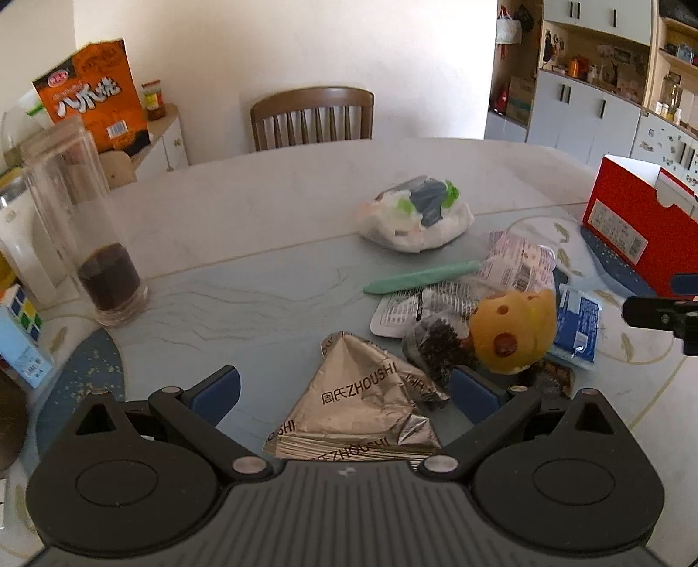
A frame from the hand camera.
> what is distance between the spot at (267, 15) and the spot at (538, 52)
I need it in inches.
Roughly 93.4 inches.
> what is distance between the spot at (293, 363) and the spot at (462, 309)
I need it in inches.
Roughly 5.0 inches.
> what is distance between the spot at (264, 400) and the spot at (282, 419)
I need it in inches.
Roughly 0.7 inches.
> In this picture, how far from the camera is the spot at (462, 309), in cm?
About 23.0 centimetres from the camera.
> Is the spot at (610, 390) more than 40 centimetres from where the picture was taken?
no
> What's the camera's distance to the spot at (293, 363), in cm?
21.8 centimetres or so.
